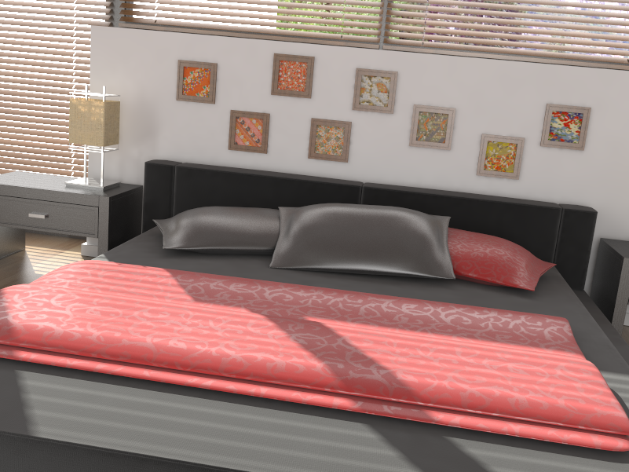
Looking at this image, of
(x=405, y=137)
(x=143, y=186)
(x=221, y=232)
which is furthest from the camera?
(x=143, y=186)

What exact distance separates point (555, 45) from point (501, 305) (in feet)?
5.41

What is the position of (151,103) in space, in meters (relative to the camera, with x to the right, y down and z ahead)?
(-0.83, -0.68, 3.54)

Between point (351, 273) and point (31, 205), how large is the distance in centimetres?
160

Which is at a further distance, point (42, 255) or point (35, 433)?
point (42, 255)

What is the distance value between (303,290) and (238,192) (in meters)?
1.19

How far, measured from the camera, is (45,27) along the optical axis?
12.5ft

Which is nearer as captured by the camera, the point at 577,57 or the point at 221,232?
the point at 221,232

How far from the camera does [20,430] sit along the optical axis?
4.51 feet

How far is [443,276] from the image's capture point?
265 cm

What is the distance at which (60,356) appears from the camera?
5.51 ft

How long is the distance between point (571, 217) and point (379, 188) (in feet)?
2.88

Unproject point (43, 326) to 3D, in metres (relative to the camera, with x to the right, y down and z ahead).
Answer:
(-0.69, 0.23, 1.77)

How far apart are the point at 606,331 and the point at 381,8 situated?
6.40ft

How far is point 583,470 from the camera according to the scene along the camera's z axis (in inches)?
55.8

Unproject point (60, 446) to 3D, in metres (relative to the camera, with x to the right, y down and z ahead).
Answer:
(-0.49, 0.41, 1.35)

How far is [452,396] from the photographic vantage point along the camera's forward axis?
63.1 inches

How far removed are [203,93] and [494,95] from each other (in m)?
1.42

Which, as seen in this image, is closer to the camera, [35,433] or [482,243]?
[35,433]

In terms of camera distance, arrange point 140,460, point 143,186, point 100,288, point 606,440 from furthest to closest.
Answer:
point 143,186, point 100,288, point 606,440, point 140,460

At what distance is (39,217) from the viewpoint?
10.7 feet

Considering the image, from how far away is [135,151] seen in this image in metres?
3.61

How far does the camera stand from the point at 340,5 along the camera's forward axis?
11.9 feet
